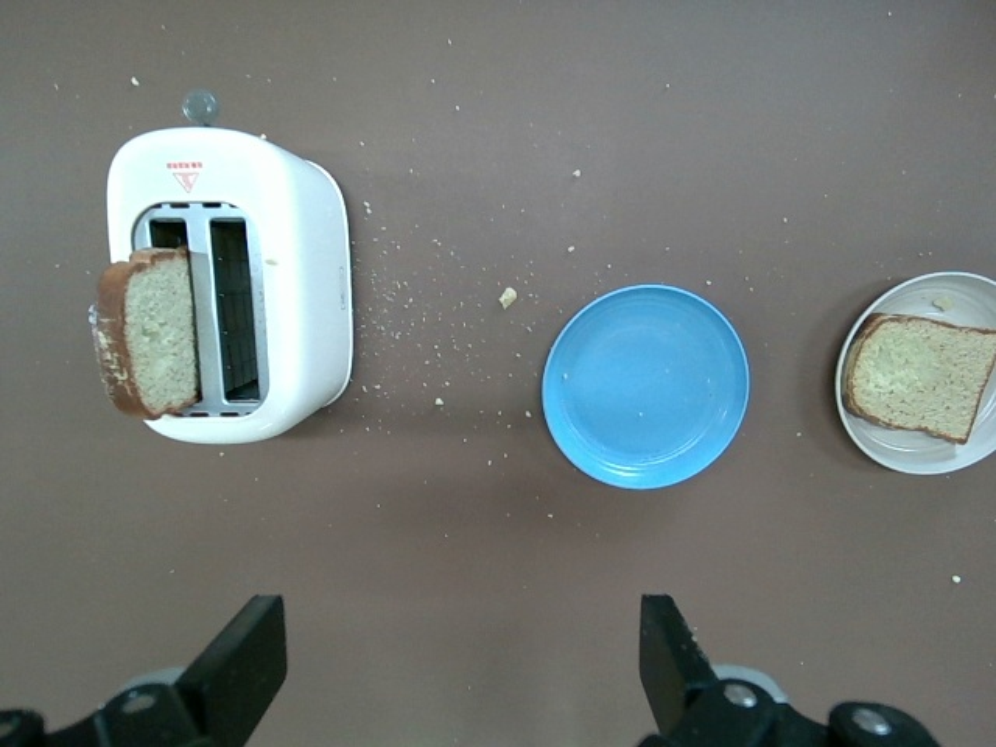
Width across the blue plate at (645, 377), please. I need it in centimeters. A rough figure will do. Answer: about 20 cm
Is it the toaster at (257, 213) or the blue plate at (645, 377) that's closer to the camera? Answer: the toaster
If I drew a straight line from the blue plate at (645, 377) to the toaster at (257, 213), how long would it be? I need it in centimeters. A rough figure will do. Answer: about 37 cm
